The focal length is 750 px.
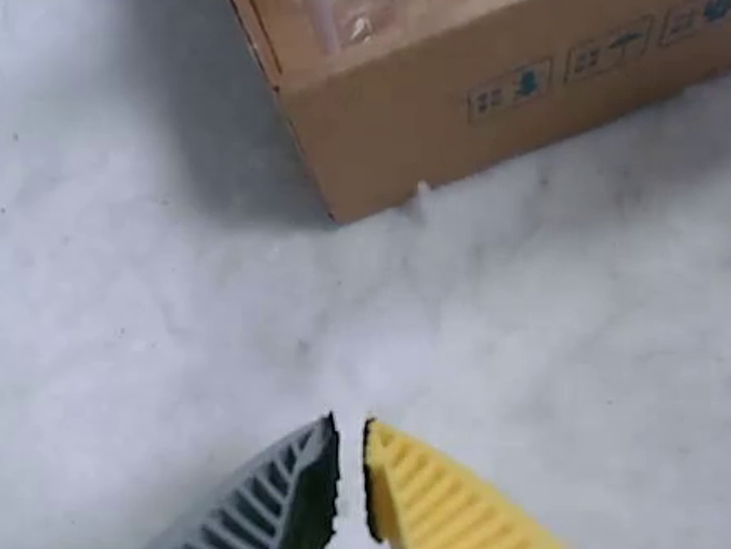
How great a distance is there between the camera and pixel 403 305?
0.171m

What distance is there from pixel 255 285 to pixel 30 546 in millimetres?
73

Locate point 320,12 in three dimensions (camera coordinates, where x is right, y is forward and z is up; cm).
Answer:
(-1.2, 20.0, 6.9)

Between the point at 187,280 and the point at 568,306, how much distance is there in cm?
9.0

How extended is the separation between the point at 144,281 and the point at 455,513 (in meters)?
0.109

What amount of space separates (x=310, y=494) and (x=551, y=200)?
0.098m

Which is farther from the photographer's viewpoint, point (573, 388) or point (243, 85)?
point (243, 85)

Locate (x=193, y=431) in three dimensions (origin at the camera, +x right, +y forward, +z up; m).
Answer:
(-0.038, 0.166, -0.035)

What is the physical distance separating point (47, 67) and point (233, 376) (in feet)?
0.360

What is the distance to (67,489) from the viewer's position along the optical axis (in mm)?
165

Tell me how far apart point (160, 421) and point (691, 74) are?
5.81 inches

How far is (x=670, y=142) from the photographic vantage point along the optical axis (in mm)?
179

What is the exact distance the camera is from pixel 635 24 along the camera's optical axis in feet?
0.507

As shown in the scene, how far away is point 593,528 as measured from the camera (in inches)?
5.76

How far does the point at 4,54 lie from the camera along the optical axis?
0.220 m

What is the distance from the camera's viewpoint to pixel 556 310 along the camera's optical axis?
16.5 centimetres

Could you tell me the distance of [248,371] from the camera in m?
0.170

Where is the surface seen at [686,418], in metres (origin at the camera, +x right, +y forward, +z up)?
(0.066, 0.152, -0.030)

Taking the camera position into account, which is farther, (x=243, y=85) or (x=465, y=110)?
(x=243, y=85)

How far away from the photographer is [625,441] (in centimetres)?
15.2
